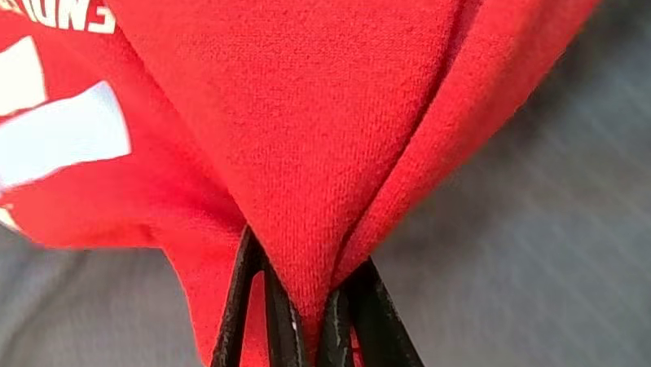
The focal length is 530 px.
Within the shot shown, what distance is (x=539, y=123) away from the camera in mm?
124

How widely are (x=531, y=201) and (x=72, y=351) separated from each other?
20.7 cm

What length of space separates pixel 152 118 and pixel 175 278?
0.242 ft

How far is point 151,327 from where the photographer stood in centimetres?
19.5

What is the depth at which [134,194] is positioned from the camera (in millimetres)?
134

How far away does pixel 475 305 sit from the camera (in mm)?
137

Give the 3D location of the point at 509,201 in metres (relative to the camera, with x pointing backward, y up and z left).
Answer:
(-0.130, -0.005, -0.043)

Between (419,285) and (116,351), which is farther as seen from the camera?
(116,351)

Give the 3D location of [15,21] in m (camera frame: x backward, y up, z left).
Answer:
(-0.133, 0.043, 0.082)

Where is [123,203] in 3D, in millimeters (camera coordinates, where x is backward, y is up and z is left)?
(-134, -5, 54)

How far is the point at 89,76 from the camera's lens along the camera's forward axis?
133 mm

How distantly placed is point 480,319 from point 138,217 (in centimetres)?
9.1

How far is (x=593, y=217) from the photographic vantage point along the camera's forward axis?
0.400 ft

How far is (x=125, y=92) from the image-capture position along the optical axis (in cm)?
12.8

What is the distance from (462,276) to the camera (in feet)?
0.453

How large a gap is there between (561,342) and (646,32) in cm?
6.9

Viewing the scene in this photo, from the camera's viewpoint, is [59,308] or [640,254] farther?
[59,308]

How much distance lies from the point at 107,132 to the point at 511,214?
4.08 inches

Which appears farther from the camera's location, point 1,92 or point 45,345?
point 45,345

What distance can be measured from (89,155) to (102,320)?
0.330 feet

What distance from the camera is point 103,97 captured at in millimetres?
134
